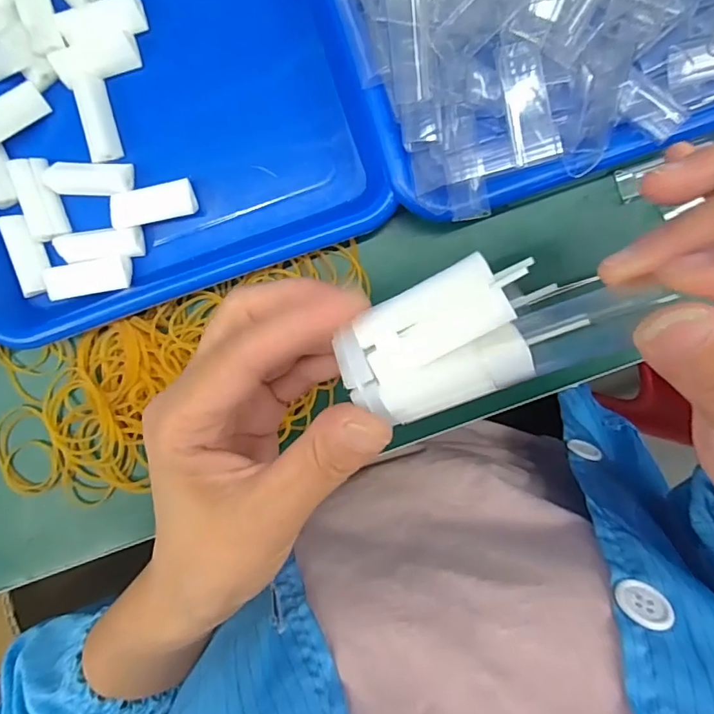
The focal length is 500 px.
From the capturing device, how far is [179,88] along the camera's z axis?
0.265m

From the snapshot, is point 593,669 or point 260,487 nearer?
point 260,487

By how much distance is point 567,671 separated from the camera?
0.201m

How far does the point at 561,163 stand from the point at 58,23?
27.6cm

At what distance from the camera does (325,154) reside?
0.268 meters

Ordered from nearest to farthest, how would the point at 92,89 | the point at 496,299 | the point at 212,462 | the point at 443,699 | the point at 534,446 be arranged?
the point at 496,299 → the point at 212,462 → the point at 443,699 → the point at 92,89 → the point at 534,446

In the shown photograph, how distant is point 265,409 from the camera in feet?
0.675

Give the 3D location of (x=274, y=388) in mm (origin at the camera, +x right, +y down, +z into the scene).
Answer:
(-36, 12, 209)

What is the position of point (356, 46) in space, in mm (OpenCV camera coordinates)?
(-1, -150, 225)

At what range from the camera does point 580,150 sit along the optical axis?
237 millimetres

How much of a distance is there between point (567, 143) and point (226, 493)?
8.55 inches

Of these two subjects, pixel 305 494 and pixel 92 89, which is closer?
pixel 305 494

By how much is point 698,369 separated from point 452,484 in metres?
0.193

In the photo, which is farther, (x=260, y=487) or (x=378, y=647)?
(x=378, y=647)

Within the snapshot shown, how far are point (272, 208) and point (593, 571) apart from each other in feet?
0.769

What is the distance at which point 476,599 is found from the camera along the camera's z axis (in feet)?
0.753

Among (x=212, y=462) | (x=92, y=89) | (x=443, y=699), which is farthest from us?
(x=92, y=89)

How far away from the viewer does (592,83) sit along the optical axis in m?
0.223

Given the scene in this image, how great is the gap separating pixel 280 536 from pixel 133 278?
17.9cm

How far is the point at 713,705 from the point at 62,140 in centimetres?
39.2

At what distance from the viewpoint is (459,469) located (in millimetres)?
316

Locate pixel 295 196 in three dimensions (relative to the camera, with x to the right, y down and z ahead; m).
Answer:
(-0.036, -0.092, 0.271)

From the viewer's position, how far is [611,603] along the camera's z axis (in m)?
0.218
